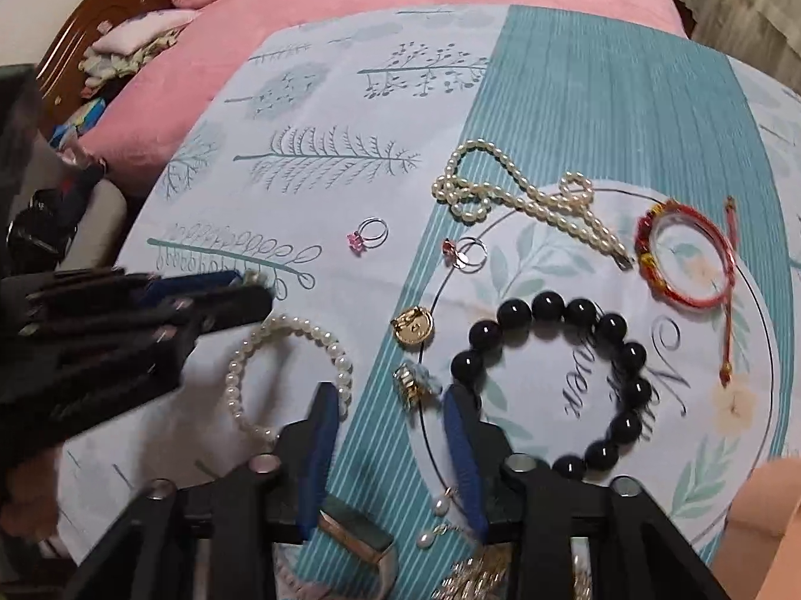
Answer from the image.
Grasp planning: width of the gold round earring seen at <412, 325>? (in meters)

Approx. 0.020 m

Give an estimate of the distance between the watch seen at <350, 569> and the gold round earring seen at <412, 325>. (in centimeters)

Approx. 12.5 cm

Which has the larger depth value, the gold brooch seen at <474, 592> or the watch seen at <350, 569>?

The watch

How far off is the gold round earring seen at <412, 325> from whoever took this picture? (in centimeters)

Approx. 16.9 cm

